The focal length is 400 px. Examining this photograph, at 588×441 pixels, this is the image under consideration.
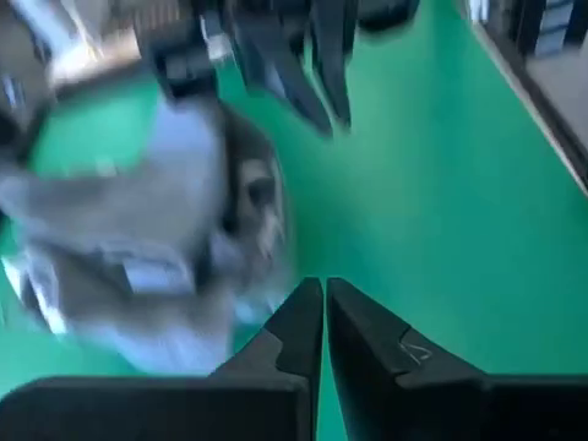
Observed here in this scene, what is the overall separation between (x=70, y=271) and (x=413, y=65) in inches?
17.97

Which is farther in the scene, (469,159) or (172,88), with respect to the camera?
(469,159)

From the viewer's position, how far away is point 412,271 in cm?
36.6

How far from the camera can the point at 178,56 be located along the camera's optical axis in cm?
24.7

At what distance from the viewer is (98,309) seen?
29.5cm

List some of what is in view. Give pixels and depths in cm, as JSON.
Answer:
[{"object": "grey towels", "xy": [137, 233], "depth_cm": 28.4}]

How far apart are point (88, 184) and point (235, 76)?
12.65 inches

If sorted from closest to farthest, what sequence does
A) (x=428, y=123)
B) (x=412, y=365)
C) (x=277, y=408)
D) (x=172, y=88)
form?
(x=277, y=408), (x=412, y=365), (x=172, y=88), (x=428, y=123)

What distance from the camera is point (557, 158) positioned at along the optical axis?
387 millimetres

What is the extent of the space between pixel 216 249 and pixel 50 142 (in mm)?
518

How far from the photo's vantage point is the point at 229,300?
0.277m

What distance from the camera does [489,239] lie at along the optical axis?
0.362 metres

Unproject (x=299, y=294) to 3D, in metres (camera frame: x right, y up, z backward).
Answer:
(0.001, -0.017, -0.092)

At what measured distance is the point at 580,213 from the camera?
35.3 centimetres

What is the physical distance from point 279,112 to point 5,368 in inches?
17.44

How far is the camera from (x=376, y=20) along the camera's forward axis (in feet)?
0.942

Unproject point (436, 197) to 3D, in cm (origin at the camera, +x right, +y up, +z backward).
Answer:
(14.3, 2.3, -40.0)

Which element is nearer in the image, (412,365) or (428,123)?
(412,365)
